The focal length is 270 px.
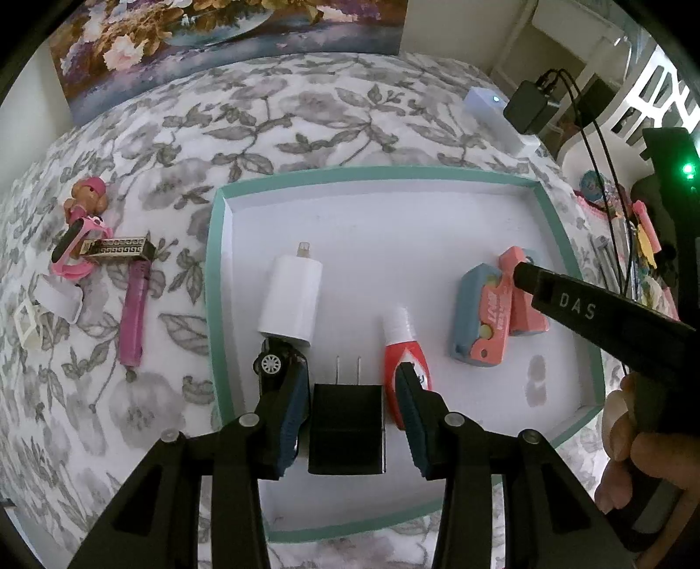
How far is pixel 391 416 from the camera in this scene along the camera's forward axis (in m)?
0.159

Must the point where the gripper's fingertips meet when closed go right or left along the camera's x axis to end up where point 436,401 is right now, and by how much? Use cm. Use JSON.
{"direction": "right", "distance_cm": 3.1}

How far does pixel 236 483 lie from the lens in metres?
0.051

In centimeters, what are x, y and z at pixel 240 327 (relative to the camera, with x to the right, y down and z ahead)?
(-7.3, 1.8, 17.0)

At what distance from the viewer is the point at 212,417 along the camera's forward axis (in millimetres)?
151

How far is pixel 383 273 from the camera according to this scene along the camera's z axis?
187 millimetres

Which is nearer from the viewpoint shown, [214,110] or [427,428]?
[427,428]

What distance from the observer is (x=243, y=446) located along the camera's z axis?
6.4 centimetres

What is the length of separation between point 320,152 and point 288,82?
0.149 meters

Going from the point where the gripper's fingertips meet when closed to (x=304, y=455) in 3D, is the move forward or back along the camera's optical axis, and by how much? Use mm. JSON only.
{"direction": "forward", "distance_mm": 21}

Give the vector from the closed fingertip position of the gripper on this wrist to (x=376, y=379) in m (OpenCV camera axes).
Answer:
(0.018, 0.015, 0.037)

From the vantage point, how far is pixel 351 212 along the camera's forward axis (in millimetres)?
197

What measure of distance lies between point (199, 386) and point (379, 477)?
0.135 meters

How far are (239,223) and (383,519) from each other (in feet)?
0.754

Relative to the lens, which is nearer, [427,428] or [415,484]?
[427,428]

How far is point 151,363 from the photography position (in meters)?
0.154

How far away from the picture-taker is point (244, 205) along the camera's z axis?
0.611 ft

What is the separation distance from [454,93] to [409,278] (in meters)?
0.320

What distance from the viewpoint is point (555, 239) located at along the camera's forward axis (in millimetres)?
205

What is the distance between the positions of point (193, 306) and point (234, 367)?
5.4 cm

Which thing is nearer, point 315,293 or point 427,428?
point 427,428

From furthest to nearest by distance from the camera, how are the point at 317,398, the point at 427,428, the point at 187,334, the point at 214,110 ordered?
the point at 214,110 → the point at 187,334 → the point at 317,398 → the point at 427,428

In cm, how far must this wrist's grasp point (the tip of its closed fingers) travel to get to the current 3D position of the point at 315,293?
4.3

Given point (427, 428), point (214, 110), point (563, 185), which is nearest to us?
point (427, 428)

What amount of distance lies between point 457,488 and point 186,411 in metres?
0.173

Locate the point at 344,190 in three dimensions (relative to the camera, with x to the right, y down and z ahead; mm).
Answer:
(-3, -86, 197)

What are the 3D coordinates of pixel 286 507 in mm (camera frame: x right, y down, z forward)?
(-42, 139, 139)
